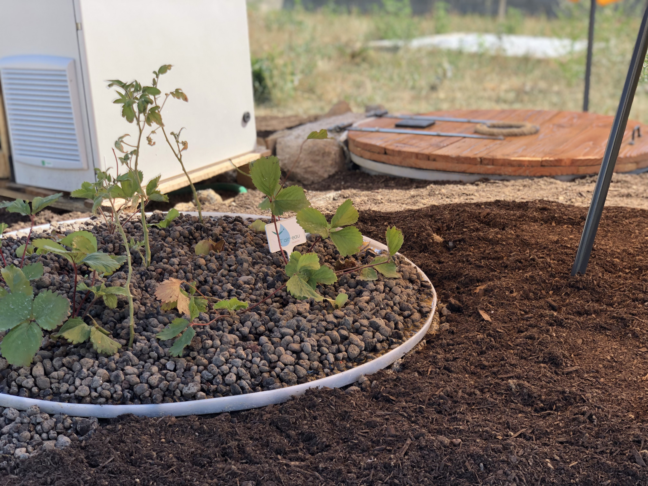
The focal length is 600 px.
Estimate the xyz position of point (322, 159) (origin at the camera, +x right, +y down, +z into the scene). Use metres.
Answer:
(-0.01, -0.61, 4.41)

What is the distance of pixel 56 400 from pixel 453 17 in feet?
38.5

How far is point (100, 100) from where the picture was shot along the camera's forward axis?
10.1 ft

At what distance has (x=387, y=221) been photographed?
2.90 meters

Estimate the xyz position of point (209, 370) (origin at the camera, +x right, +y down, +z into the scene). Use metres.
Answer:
(-0.33, 0.36, 1.70)

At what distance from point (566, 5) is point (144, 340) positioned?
38.6 ft

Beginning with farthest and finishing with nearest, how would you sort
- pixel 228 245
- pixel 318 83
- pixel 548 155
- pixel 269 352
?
1. pixel 318 83
2. pixel 548 155
3. pixel 228 245
4. pixel 269 352

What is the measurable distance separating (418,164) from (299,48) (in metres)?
5.34

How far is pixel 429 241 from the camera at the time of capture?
2.66 m

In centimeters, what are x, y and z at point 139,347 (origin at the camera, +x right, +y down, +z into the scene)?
(-54, 31, 175)

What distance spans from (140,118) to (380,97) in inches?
195

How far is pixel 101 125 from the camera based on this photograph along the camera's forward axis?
10.2 ft

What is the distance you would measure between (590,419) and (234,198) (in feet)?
8.77

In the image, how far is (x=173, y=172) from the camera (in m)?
3.52

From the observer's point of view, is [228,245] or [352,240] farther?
[228,245]

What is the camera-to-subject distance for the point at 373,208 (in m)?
3.16

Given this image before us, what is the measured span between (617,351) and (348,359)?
86 centimetres

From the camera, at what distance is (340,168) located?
4531mm

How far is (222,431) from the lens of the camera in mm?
1540

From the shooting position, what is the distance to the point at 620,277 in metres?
2.33

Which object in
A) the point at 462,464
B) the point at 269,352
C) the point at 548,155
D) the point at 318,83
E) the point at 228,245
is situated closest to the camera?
the point at 462,464

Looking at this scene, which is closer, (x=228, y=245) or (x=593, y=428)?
(x=593, y=428)

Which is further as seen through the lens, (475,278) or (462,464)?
(475,278)
